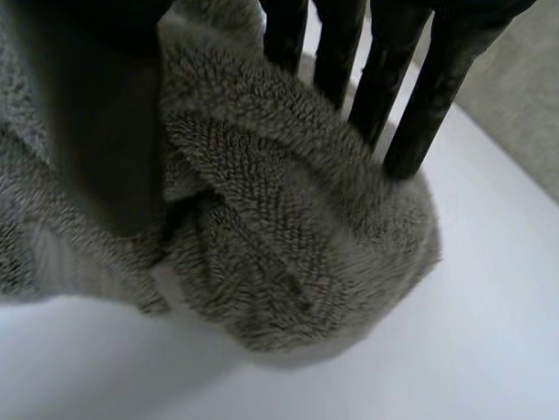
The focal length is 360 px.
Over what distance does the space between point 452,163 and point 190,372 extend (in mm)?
366

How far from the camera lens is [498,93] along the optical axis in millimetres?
563

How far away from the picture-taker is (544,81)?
0.518 m

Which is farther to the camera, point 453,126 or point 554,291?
point 453,126

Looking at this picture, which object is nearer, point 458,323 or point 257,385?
point 257,385

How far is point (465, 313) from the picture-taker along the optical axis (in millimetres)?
259

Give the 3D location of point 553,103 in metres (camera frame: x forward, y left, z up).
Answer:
(0.517, -0.401, 0.155)

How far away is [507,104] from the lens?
0.557 m

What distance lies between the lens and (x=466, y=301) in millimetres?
267

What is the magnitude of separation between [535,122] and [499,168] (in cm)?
11.3

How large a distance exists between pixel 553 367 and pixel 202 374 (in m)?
0.256

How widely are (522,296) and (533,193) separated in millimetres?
273

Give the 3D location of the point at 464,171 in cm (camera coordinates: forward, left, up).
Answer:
(42.5, -22.1, 4.6)

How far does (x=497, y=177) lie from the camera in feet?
1.549

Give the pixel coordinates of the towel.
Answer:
(283, 227)

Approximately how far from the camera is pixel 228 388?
7.36 inches

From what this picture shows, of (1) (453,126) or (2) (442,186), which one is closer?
(2) (442,186)

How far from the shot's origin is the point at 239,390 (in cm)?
18.8
